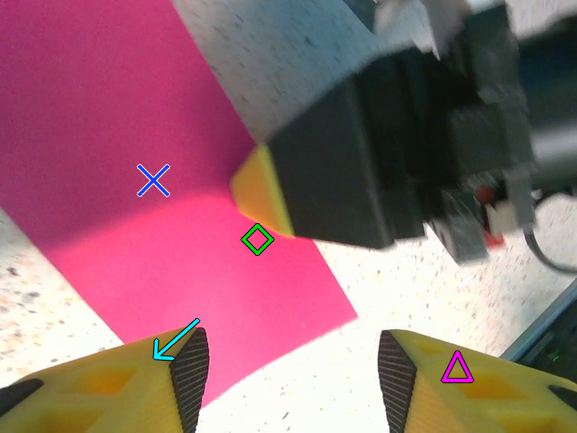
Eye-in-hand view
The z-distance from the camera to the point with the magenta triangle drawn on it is 2.7 inches.
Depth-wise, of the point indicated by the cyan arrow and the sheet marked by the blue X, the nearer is the point indicated by the cyan arrow.
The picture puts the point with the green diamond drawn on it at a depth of 7.2 inches.
